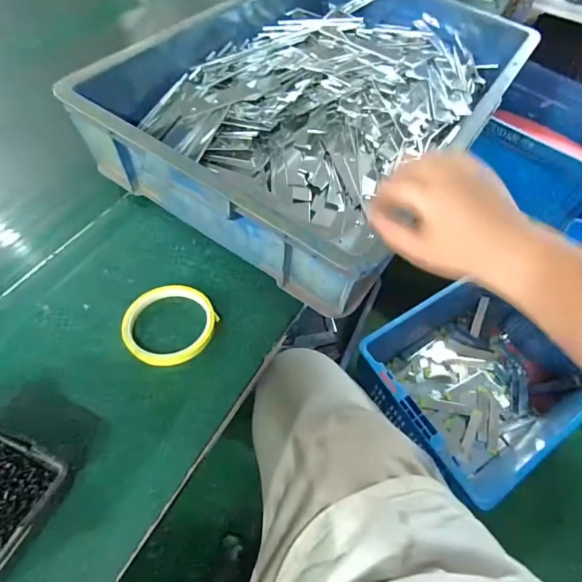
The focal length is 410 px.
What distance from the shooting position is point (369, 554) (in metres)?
0.421

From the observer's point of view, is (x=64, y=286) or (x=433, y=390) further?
(x=433, y=390)

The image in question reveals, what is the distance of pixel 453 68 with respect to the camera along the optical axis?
0.642 metres

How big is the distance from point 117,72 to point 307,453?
0.532 m

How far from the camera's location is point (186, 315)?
1.539ft

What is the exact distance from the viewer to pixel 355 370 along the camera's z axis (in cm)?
108.1

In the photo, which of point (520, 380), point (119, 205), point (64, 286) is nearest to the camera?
point (64, 286)

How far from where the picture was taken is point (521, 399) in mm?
1175

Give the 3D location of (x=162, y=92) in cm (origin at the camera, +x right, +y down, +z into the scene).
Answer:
(-17.6, -27.7, 56.1)

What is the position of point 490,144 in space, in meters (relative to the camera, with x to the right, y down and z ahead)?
(0.554, -0.408, 1.068)

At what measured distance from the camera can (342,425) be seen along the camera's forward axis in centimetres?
51.9

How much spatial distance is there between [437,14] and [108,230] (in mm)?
682

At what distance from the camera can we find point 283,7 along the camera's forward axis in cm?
67.5

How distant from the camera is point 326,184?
56.6 centimetres

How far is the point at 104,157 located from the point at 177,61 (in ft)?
0.551

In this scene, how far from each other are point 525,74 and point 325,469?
138.2 cm

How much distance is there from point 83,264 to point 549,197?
3.740ft

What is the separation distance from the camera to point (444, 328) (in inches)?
49.98

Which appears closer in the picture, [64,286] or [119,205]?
[64,286]

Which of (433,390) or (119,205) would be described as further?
(433,390)

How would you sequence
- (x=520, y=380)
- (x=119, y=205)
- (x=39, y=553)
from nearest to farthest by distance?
(x=39, y=553)
(x=119, y=205)
(x=520, y=380)

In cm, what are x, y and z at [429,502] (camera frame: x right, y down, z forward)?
(15.2, 22.8, 45.0)

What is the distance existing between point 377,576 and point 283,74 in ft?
2.069
